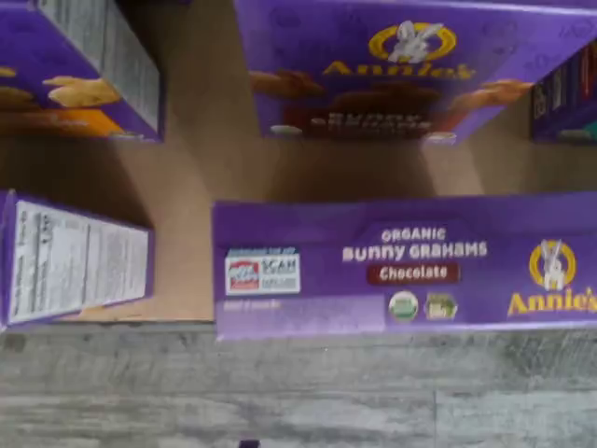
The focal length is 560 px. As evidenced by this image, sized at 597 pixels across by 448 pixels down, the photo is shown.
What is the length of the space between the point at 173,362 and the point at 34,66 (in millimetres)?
269

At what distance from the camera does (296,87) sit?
0.278m

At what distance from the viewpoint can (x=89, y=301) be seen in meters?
0.265

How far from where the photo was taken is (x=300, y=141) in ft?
1.285

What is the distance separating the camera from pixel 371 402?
0.454 meters

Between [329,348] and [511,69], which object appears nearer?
[511,69]

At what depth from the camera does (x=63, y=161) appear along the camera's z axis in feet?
1.268

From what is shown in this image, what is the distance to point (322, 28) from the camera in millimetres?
214

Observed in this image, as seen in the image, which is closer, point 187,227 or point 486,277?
point 486,277

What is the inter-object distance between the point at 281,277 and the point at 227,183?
21.6 centimetres

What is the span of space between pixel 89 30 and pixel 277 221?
0.134 meters

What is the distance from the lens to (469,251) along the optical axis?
18.8 centimetres

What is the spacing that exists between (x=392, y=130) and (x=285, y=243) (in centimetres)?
18.9

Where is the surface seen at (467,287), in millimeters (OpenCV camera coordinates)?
(54, 18, 188)

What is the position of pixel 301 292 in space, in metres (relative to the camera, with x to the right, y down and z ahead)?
(-0.002, 0.019, 0.187)

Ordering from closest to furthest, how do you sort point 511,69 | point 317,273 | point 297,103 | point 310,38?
point 317,273, point 310,38, point 511,69, point 297,103

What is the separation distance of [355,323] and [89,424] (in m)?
0.342

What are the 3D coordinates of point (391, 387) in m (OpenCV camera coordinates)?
(0.068, 0.124, 0.455)

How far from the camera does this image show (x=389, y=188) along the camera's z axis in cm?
39.3

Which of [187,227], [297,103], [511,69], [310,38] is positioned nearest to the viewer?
[310,38]

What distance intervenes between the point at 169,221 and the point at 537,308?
0.266 metres

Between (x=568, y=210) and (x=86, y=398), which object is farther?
(x=86, y=398)

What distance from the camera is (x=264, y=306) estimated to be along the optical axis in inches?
7.35
